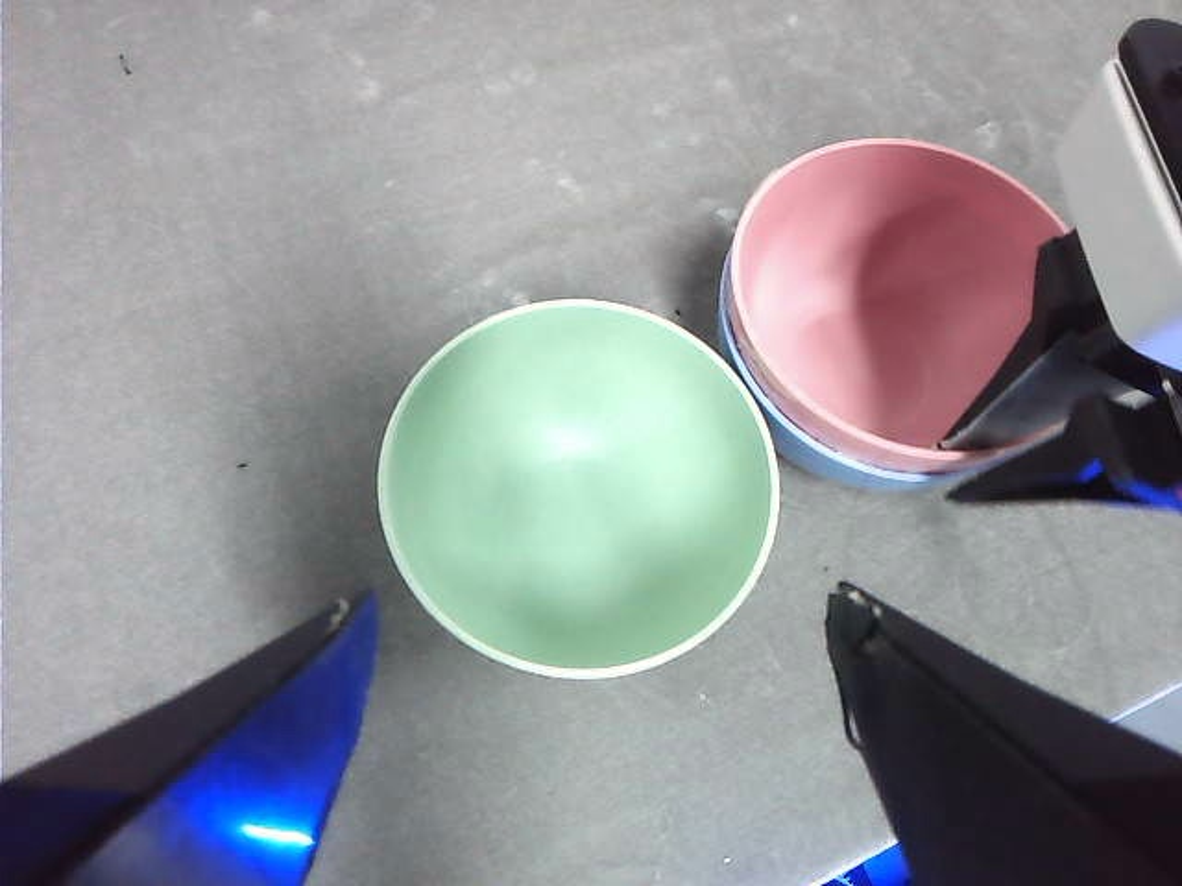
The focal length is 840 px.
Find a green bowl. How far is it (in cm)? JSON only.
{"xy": [575, 491], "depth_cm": 39.5}
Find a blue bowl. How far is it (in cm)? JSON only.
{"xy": [813, 453], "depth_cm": 34.3}
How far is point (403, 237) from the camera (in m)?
0.449
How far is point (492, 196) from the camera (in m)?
0.464
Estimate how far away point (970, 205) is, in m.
0.369
